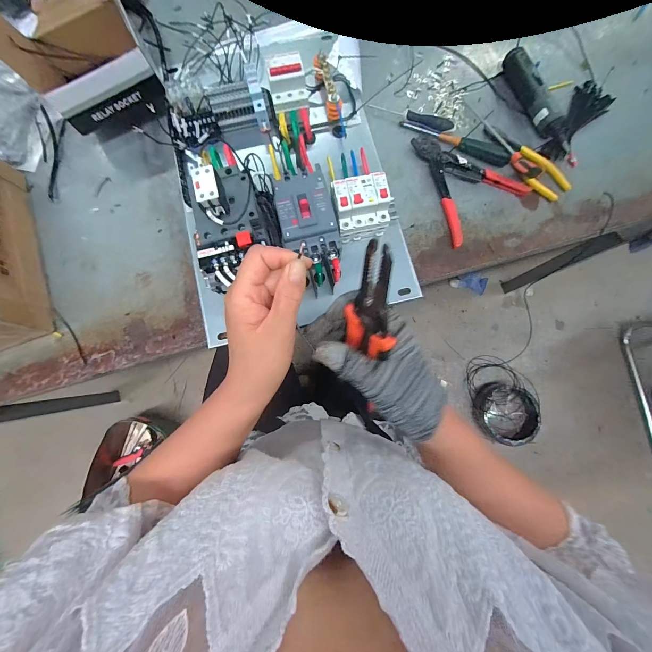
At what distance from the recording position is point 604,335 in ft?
3.993

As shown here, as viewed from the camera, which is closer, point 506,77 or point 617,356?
point 506,77

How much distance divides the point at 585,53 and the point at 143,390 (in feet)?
4.862

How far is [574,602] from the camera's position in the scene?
0.555 ft

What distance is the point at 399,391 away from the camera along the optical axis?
230 mm

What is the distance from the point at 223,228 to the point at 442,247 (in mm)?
330

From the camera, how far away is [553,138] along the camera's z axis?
0.500 metres

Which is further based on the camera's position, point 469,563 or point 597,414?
point 597,414

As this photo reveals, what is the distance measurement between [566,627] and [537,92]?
67.2cm

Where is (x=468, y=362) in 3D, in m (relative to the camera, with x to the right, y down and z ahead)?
(0.530, 0.137, 1.108)

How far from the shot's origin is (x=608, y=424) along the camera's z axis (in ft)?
3.938

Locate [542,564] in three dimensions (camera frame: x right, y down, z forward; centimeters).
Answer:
(14.8, 16.3, 20.4)

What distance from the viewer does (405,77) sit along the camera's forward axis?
53.4cm

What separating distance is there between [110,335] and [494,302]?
1218 mm

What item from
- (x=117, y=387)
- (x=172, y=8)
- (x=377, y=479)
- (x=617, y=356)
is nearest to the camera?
(x=377, y=479)

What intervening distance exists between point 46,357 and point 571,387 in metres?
1.633

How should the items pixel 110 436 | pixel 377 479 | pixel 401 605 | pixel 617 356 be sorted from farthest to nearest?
1. pixel 617 356
2. pixel 110 436
3. pixel 377 479
4. pixel 401 605

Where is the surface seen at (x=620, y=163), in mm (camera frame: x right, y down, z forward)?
(506, -279, 512)

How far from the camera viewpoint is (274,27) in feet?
1.813

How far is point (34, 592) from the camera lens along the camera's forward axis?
178 millimetres

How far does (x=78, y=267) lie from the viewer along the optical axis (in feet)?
1.581

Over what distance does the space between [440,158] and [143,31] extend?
600 millimetres

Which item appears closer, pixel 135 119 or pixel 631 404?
pixel 135 119
